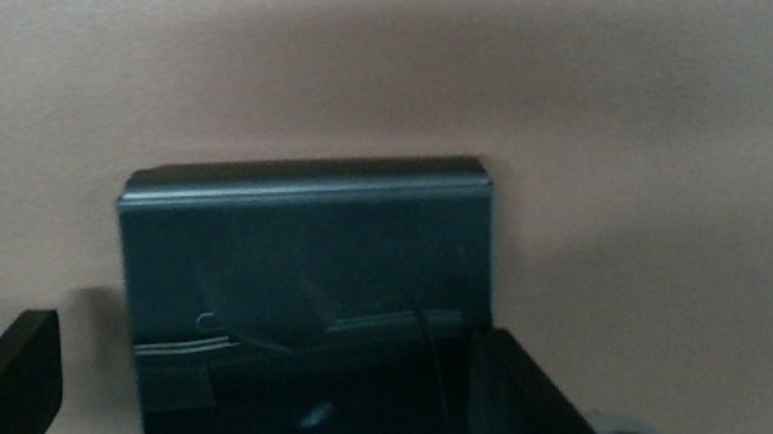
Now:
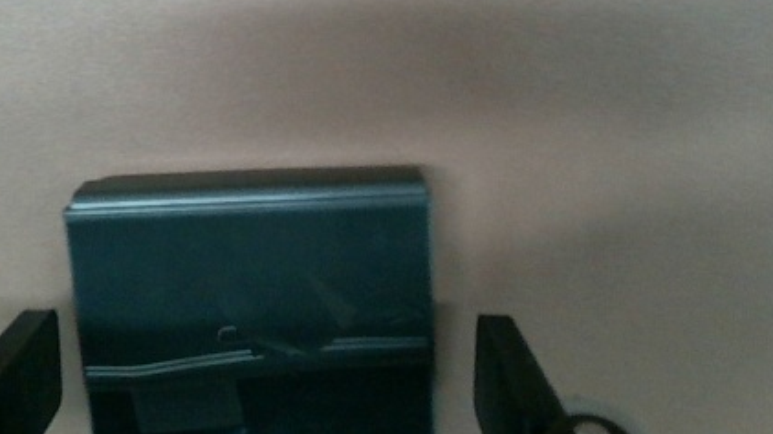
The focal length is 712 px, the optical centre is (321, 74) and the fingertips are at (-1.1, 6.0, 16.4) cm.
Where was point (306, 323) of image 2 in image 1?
[358, 316]
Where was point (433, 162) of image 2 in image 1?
[490, 153]
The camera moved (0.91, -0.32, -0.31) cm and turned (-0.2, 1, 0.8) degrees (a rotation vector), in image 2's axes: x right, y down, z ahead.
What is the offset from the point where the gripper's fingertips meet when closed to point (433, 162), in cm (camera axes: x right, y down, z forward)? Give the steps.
Same point in image 1: (490, 153)
Lens distortion: small
Corrected for the turn = (490, 153) rotated by (0.2, -1, -0.8) degrees = (478, 148)
Parallax in x = 478 - 433 = 45 px
Pixels from centre = 478 - 321 = 157 px
Depth = (focal length * move right - pixels from centre * move ahead) / parallax = (712 * 0.91 - 157 * (-0.31)) / 45 = (647.92 - (-48.67)) / 45 = 696.59 / 45 = 15.5 cm
Right of the camera = (x - centre x) * depth / focal length = (433 - 321) * 15.5 / 712 = 2.4 cm
Down from the camera = (y - centre y) * depth / focal length = (162 - 74) * 15.5 / 712 = 1.9 cm
Offset = (right, down, depth) - fingertips = (2.4, 1.9, 15.5) - (-1.1, 6.0, 16.4) = (3.5, -4.1, -0.9) cm
Between the fingers? no
